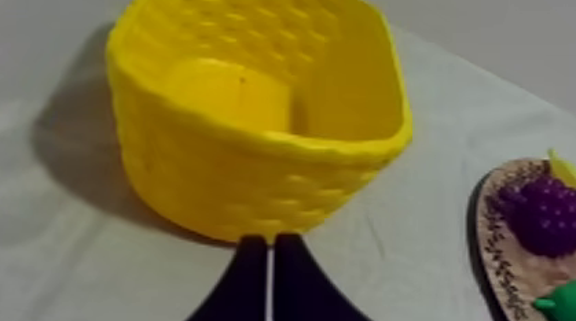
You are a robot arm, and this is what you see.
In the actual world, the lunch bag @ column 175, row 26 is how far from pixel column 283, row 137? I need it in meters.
No lunch bag in view
What's the range from the camera to the yellow basket @ column 256, row 100? I need it in meters.
Around 0.47 metres
From where this photo was taken, how far away is pixel column 539, row 80? I need it in meters.
Around 0.68 metres
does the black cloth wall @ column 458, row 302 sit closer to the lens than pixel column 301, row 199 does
Black cloth wall not found
Could you check which is nearer to the camera, pixel column 162, row 172 or pixel column 419, row 56?
Pixel column 162, row 172
